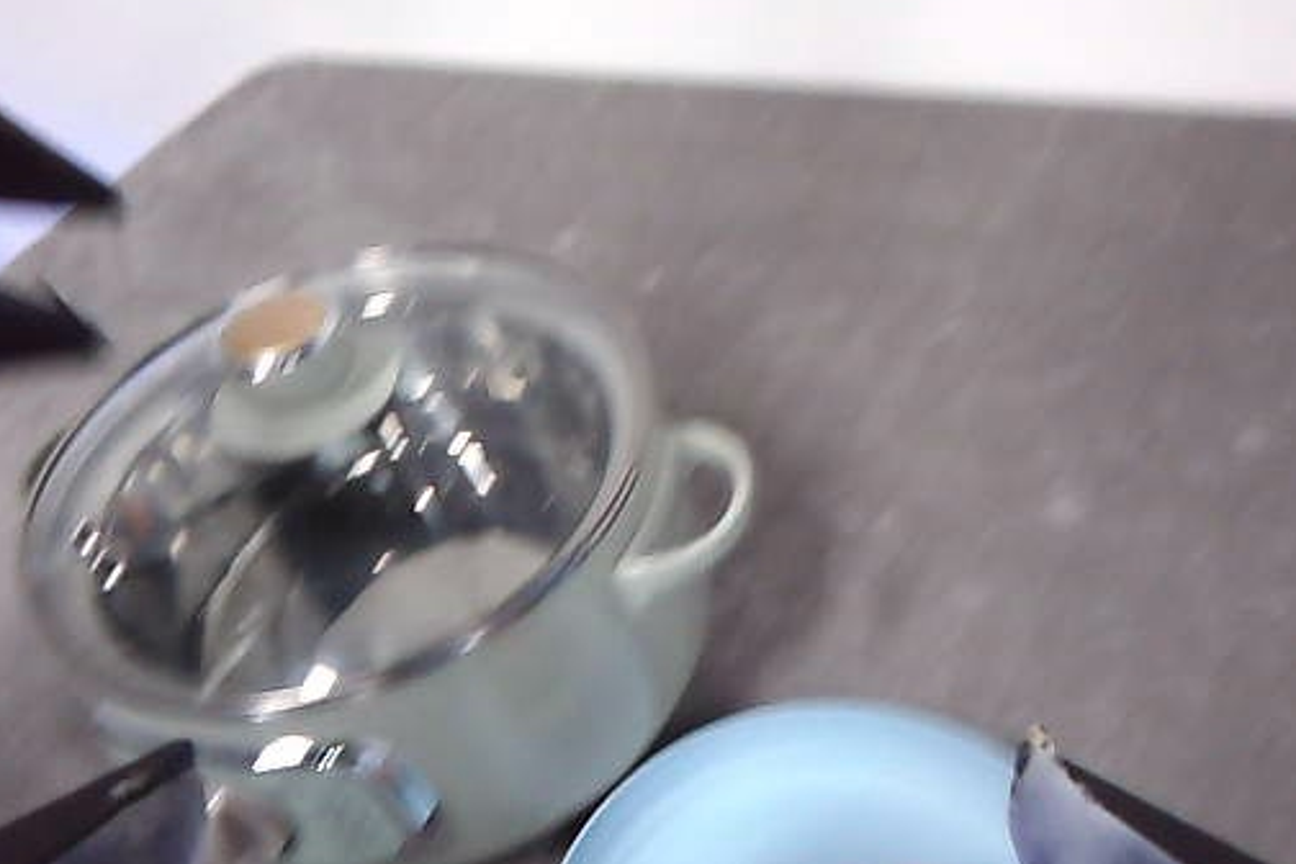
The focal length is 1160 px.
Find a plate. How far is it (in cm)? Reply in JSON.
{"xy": [783, 808], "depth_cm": 43.7}
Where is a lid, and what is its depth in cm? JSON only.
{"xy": [330, 487], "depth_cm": 53.9}
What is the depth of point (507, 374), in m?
0.496
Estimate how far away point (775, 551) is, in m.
0.531
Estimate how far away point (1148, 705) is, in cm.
44.1
